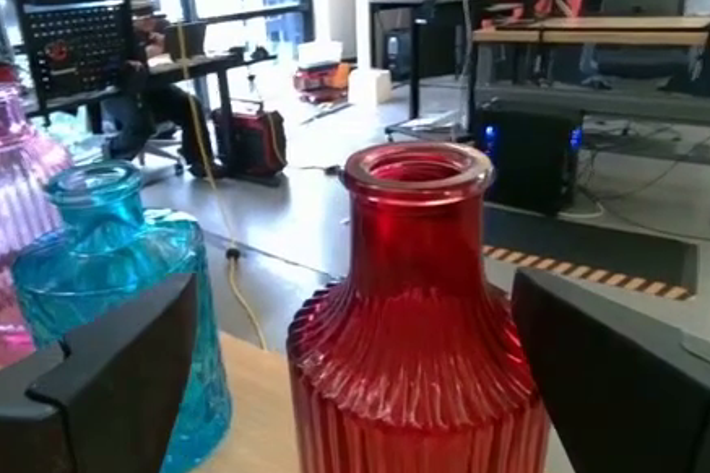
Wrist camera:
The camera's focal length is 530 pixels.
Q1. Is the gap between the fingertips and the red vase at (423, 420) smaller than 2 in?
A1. Yes.

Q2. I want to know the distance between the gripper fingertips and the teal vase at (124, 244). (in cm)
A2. The gap is 9 cm.

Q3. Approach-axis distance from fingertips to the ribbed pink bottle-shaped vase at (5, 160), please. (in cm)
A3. About 13 cm.

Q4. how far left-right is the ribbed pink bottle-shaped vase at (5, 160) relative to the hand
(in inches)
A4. 6 in left.

